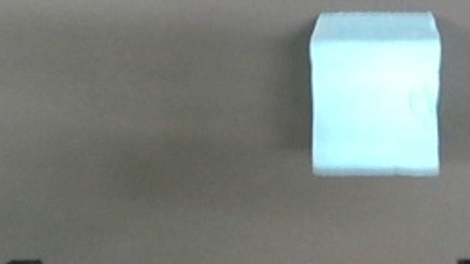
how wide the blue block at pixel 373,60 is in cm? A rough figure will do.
6 centimetres.
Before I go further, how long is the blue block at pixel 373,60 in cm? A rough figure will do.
8 centimetres.
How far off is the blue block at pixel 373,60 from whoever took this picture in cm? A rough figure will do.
31 centimetres.
